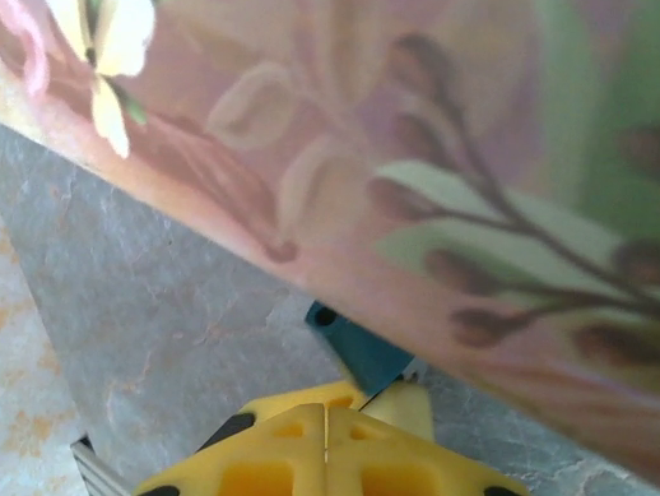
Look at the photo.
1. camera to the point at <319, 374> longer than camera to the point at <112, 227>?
no
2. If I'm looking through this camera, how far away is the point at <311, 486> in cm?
6.4
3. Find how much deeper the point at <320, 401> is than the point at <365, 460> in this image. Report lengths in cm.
4.4
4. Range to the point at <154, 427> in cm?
35.8
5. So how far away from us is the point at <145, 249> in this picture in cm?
26.6
